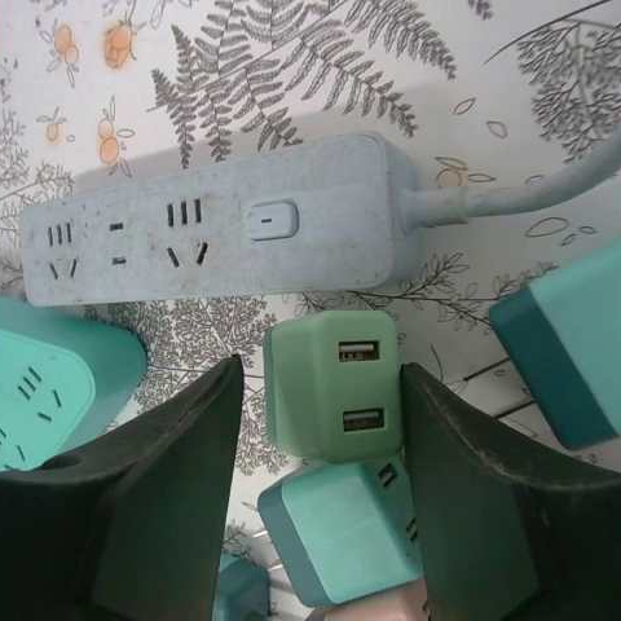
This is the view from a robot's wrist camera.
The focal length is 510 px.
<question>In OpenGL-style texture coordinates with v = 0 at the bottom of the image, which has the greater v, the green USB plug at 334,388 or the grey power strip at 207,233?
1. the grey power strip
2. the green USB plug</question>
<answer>1</answer>
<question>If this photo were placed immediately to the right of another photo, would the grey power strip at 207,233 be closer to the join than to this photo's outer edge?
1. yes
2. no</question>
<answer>1</answer>
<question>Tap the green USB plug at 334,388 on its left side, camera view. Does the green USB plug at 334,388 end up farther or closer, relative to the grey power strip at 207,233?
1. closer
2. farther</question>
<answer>2</answer>
